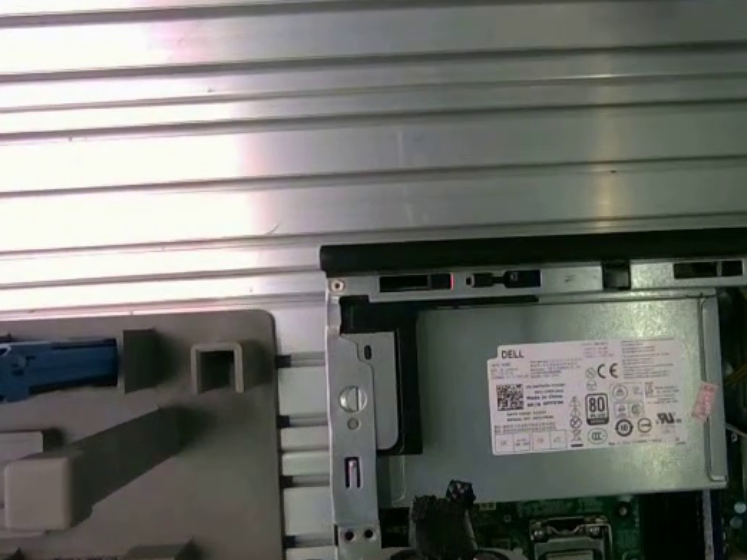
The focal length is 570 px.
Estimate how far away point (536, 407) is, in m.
0.219
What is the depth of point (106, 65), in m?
0.376
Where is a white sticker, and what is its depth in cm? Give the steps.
Position in the image: (597, 393)
Edges: (489, 401), (682, 388)
Size in the image = √((682 - 489)² + (401 - 388)²) = 193 px
Real size ≈ 7.6 cm
Distance from the camera = focal length · real size / size in the image = 570 · 7.6 / 193 = 22.4 cm
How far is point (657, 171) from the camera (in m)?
0.383
